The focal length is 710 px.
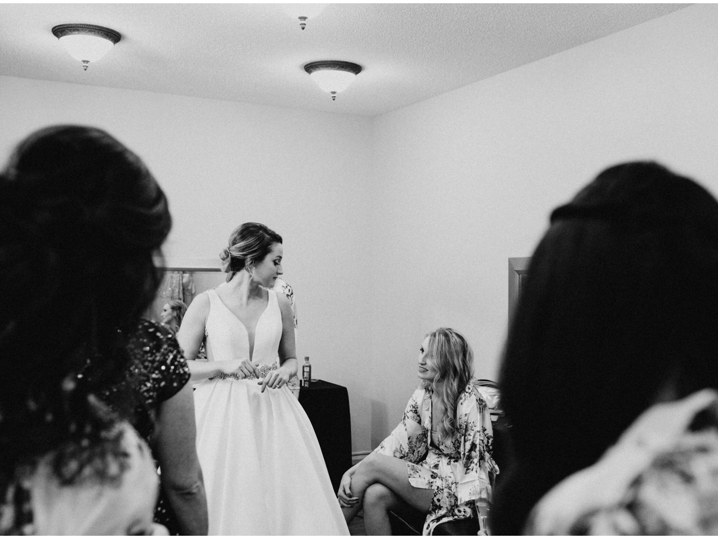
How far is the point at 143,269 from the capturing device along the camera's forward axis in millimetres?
1105

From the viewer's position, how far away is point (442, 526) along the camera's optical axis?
2792 mm

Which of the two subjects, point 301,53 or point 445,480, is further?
point 301,53

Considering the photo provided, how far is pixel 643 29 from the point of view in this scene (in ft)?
10.1

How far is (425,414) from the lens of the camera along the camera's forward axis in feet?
10.0

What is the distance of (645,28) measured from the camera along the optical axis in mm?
3063

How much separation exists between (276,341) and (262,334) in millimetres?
69

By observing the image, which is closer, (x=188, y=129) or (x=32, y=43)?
(x=32, y=43)

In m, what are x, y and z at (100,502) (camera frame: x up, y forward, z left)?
(-0.35, 1.07, 0.39)

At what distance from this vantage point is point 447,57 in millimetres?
3570

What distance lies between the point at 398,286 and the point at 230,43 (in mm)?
2041

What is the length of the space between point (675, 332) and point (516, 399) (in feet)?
0.80

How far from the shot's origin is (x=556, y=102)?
3.48 m

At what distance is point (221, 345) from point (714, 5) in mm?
2308

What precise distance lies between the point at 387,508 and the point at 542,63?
2.27 meters

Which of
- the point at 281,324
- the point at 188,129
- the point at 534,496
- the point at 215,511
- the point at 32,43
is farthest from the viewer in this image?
the point at 188,129

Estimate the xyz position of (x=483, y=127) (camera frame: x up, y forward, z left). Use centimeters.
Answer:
(79, 396, -69)

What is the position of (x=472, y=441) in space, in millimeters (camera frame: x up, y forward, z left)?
(-696, 2874, -461)

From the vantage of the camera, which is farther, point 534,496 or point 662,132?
point 662,132

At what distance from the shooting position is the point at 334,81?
12.3 feet

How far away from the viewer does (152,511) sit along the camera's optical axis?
1137 millimetres

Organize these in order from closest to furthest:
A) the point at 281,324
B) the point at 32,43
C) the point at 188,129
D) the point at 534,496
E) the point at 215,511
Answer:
the point at 534,496, the point at 215,511, the point at 281,324, the point at 32,43, the point at 188,129

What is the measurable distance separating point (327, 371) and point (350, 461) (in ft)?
2.68
